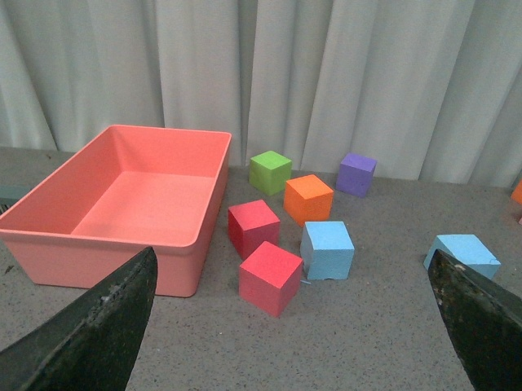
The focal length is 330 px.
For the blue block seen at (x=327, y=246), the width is 80 mm.
